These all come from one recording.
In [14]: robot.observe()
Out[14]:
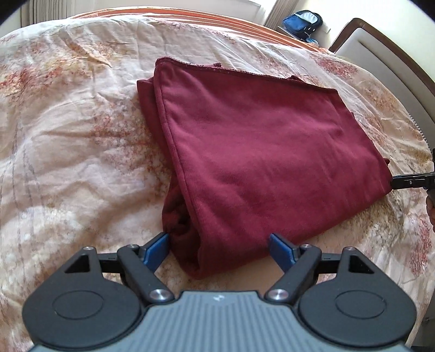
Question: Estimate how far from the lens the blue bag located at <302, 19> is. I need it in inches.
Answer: 60 inches

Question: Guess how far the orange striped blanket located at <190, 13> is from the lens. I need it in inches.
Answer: 30 inches

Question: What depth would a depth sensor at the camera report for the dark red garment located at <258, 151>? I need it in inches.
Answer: 8 inches

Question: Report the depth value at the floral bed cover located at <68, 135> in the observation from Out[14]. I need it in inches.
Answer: 6 inches

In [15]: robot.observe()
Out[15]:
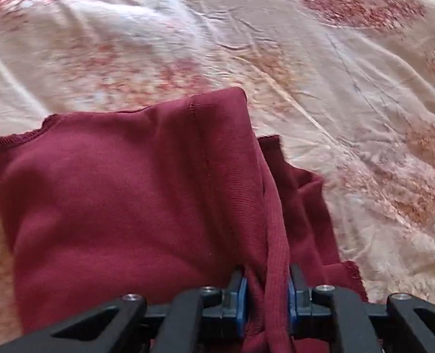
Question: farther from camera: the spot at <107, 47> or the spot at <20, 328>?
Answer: The spot at <107, 47>

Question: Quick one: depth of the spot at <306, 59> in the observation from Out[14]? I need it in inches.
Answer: 21 inches

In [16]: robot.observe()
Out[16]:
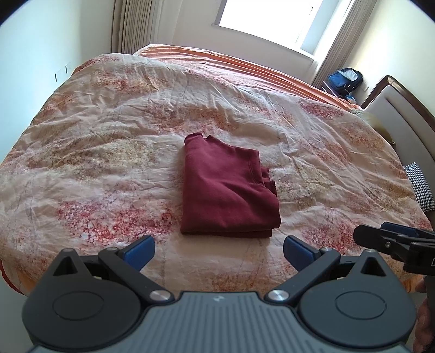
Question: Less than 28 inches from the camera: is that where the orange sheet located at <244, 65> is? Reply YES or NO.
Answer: NO

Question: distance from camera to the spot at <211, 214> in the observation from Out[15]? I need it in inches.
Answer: 6 inches

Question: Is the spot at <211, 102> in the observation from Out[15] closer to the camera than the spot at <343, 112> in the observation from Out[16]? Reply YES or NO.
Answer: YES

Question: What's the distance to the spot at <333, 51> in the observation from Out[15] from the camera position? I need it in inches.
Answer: 17 inches

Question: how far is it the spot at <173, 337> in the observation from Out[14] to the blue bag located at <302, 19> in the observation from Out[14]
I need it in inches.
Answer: 99 inches

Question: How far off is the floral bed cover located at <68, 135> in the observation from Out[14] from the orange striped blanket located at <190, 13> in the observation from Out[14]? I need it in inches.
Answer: 41 inches

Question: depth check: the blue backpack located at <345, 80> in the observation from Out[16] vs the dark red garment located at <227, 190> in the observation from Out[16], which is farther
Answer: The blue backpack

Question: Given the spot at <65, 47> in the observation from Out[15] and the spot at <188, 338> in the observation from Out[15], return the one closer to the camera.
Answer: The spot at <188, 338> in the observation from Out[15]

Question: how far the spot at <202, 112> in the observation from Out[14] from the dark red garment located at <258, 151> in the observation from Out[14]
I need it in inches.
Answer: 3 inches

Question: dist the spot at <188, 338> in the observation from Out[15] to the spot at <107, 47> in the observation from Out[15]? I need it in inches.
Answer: 11 inches

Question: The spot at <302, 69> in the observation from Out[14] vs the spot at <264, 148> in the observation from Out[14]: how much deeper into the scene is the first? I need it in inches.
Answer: 11 inches

